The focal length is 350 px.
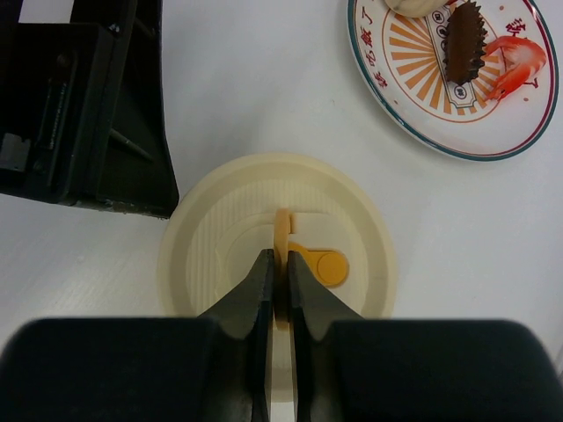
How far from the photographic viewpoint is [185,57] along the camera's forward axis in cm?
23.3

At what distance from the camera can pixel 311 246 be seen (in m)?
0.165

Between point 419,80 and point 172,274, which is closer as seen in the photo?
point 172,274

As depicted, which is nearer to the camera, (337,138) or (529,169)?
(337,138)

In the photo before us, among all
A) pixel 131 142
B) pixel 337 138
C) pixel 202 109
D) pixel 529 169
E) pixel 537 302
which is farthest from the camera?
pixel 529 169

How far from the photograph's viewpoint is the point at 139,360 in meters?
0.032

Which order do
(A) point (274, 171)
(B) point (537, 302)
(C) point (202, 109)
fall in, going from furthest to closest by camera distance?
(B) point (537, 302) → (C) point (202, 109) → (A) point (274, 171)

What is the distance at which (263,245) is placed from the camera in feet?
0.527

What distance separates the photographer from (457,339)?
0.108ft

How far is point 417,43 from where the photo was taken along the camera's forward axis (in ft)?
0.928

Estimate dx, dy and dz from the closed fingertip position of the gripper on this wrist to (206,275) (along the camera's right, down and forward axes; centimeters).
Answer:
(-3.8, 1.1, 2.4)

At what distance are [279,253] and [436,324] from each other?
10.7 cm

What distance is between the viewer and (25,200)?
0.193 m

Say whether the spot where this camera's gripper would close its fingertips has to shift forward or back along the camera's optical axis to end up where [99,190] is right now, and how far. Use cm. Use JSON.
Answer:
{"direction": "back", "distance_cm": 3.3}

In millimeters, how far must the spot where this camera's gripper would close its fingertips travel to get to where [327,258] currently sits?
26

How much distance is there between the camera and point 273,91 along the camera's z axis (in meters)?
0.246

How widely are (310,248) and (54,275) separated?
0.144m

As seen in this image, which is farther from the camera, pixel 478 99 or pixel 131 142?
pixel 478 99

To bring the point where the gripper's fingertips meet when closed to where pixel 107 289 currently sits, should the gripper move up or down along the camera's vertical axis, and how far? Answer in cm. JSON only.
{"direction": "down", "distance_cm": 2.4}

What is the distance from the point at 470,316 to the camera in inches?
10.10

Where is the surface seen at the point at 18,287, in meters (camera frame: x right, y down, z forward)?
(-0.145, 0.039, 0.184)

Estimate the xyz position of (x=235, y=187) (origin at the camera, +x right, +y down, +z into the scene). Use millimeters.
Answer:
(-24, -13, 169)

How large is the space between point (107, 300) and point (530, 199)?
332 mm

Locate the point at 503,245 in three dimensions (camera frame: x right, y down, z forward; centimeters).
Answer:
(17.7, 2.5, 27.6)

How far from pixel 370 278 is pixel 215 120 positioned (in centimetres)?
14.3

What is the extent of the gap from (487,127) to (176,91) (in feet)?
0.816

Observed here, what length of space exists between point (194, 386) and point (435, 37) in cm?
33.4
